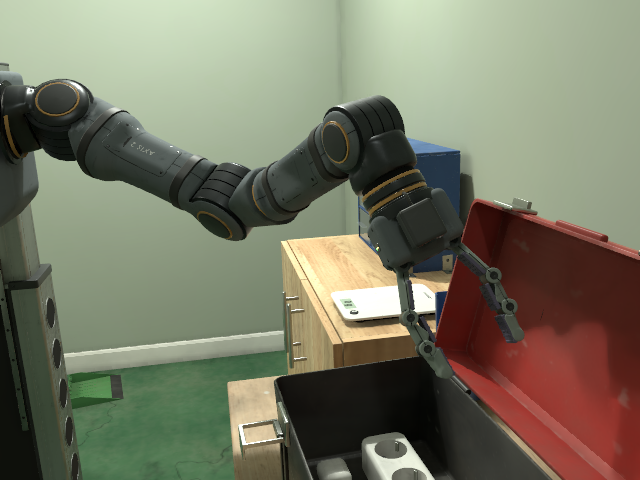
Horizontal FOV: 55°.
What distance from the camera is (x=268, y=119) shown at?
2735mm

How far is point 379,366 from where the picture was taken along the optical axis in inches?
30.58

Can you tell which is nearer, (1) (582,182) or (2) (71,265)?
(1) (582,182)

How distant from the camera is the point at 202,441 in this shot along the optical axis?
2.256 meters

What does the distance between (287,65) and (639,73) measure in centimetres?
198.5

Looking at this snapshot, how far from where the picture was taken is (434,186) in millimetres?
1479

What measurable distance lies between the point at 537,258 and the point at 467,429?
21.0 cm

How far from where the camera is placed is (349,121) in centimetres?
56.4

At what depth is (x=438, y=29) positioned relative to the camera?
160.1 centimetres

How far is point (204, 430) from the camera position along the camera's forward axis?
7.637 feet

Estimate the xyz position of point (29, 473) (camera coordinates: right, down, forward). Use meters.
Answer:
(-0.572, 0.460, 1.198)

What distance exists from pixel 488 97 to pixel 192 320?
1.958 metres

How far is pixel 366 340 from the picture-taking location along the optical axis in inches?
45.06

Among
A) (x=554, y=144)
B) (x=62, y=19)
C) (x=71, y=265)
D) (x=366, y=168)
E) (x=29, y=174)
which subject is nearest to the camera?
(x=366, y=168)

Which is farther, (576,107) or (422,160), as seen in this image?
(422,160)

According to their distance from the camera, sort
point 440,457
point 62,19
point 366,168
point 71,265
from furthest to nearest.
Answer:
1. point 71,265
2. point 62,19
3. point 440,457
4. point 366,168

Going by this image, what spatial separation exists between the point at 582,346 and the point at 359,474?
31.3 centimetres

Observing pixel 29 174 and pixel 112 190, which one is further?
pixel 112 190

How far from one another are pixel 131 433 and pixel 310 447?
177.0 cm

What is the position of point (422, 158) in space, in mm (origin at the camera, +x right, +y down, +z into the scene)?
(245, -195, 1456)

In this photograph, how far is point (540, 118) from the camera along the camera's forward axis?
1.149m

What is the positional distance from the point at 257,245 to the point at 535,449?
235.3 cm

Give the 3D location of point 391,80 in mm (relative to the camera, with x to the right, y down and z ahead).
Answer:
(239, -533, 2035)
